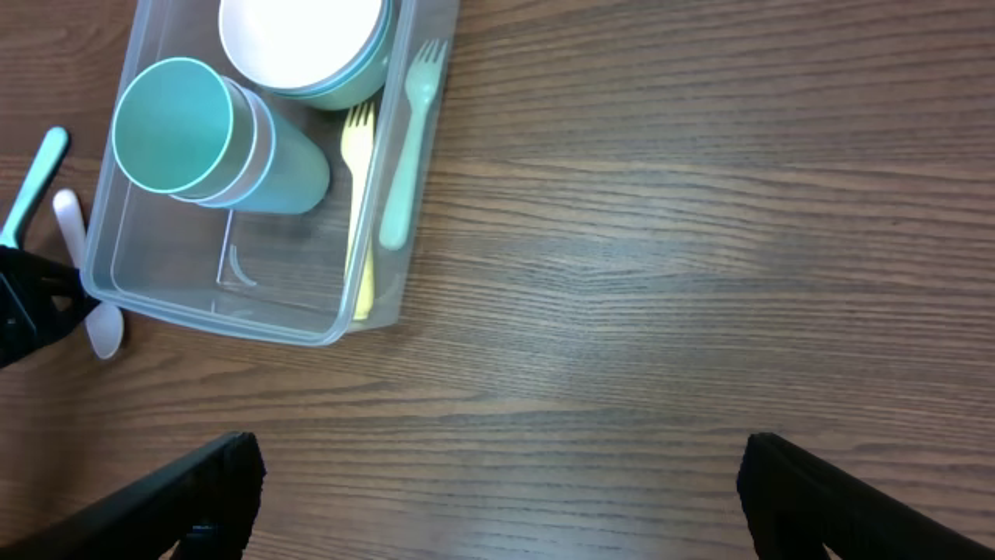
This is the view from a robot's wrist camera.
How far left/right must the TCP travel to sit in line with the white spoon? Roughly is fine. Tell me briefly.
13 in left.

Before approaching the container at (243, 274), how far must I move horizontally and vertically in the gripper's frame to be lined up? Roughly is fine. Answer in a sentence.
Move 8 in left and 4 in down.

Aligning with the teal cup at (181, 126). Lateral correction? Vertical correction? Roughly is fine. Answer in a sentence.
Correction is 8 in left and 1 in up.

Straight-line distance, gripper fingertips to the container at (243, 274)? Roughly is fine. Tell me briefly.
Estimated at 14 in.

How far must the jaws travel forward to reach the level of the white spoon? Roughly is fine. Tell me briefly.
Something like 11 in.

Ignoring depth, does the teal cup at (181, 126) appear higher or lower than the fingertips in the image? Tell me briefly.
In the image, the teal cup at (181, 126) appears higher than the fingertips.

